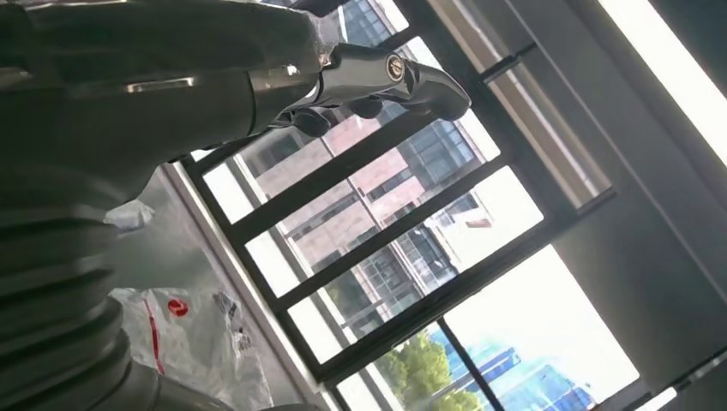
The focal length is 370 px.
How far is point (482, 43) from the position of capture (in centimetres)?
279.1

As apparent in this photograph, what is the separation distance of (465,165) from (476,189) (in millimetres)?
203

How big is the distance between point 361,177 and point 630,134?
1.840m

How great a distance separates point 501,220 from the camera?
2.745 m

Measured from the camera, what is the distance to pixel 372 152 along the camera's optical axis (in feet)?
9.839

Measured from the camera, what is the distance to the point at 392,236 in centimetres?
290.1

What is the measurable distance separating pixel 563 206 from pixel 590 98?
745mm

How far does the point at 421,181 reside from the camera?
291.7 centimetres

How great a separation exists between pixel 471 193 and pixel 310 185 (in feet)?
4.254

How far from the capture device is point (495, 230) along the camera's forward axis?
275.0 cm

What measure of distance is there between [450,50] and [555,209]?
1.428m

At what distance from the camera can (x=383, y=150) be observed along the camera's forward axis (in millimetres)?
2984

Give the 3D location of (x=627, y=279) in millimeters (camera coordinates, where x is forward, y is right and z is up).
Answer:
(2426, 1751, -509)

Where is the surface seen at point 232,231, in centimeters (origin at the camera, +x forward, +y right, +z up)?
(318.0, -113.3, -24.7)

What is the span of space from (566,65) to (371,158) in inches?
58.59

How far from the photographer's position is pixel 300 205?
3.094 m

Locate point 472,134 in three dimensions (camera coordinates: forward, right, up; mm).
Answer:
(2857, 842, 529)

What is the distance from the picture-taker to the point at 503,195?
2756mm
